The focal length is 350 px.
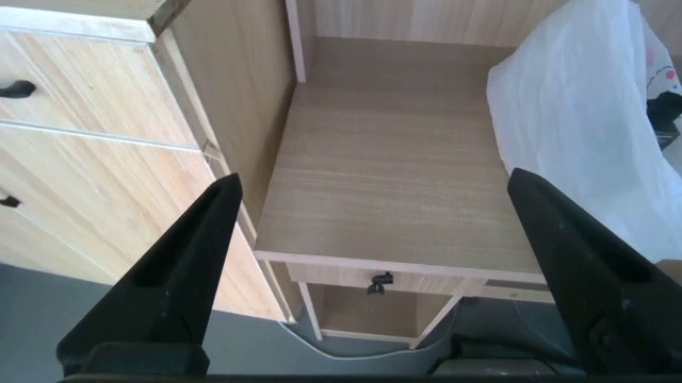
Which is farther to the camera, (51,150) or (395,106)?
(395,106)

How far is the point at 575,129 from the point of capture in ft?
1.251

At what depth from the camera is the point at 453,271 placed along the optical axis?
435mm

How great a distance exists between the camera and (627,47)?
0.349 metres

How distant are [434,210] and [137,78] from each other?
0.367 meters

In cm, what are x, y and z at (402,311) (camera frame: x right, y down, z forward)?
(18.4, 31.0, 99.1)

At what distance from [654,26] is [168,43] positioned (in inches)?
31.55

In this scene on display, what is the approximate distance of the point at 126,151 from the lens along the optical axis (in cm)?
41.6

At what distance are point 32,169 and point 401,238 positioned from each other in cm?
52.1

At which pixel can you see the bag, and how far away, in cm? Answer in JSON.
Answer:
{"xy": [577, 117], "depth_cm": 38.0}

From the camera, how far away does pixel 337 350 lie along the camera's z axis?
104.4 centimetres

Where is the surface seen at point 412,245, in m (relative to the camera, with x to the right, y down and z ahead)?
(0.096, 0.056, 0.444)

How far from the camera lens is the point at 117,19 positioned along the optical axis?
0.267 metres

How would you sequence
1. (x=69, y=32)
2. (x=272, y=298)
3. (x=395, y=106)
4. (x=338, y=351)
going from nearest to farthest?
(x=69, y=32)
(x=395, y=106)
(x=272, y=298)
(x=338, y=351)

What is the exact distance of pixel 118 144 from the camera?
0.409m

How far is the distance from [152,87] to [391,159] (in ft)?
1.055

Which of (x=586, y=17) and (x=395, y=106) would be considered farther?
(x=395, y=106)

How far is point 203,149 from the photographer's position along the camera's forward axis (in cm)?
39.3
